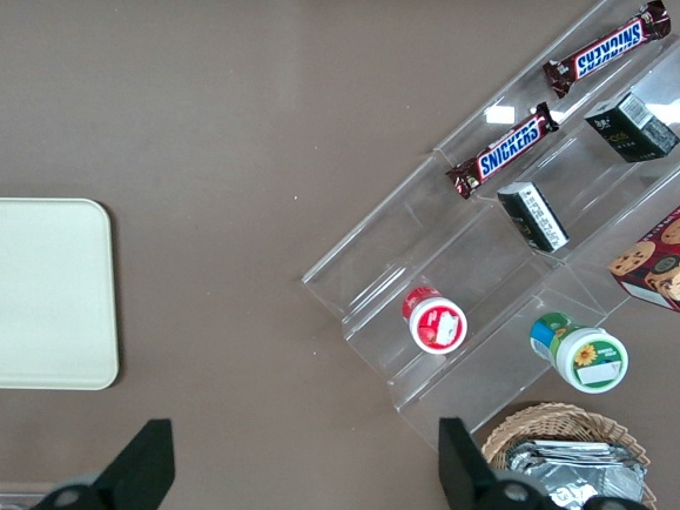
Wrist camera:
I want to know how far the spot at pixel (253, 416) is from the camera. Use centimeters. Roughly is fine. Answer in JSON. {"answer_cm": 62}
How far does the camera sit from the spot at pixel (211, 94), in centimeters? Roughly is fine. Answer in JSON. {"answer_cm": 57}
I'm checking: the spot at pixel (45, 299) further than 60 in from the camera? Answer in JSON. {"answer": false}
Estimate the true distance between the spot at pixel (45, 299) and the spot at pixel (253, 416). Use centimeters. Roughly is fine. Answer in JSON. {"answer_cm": 31}
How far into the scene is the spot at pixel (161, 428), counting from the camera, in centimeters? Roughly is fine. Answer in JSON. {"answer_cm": 13}
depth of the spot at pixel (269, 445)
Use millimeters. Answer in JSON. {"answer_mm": 629}
